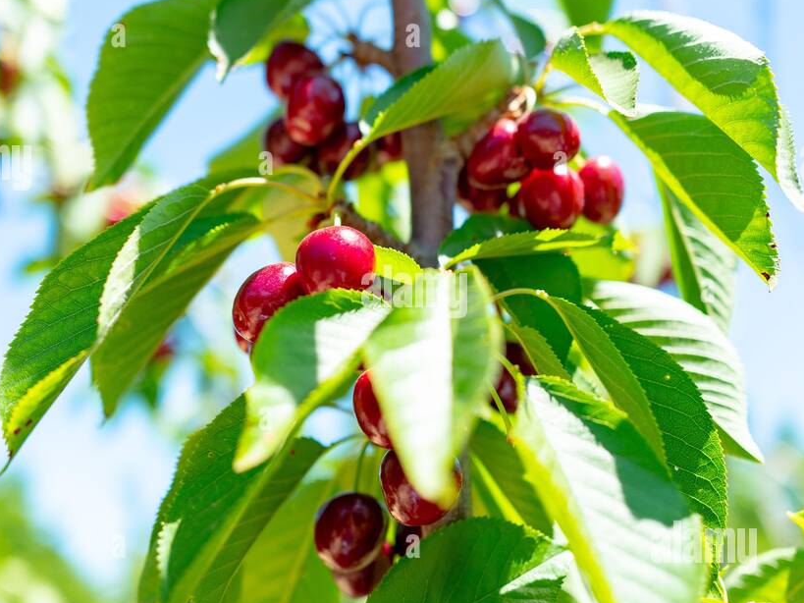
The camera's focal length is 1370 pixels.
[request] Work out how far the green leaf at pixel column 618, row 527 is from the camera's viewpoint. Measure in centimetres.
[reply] Approximately 33.6 centimetres.
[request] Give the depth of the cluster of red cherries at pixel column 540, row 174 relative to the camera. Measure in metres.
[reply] Approximately 0.506 metres.
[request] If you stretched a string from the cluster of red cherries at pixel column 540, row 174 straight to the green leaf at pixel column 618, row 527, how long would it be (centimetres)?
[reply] Approximately 20.1 centimetres.
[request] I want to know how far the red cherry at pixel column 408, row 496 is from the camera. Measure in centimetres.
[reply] Approximately 42.1 centimetres.
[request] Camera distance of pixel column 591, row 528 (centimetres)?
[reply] Approximately 33.3 centimetres.
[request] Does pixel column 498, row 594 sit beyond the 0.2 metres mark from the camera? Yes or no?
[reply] Yes.
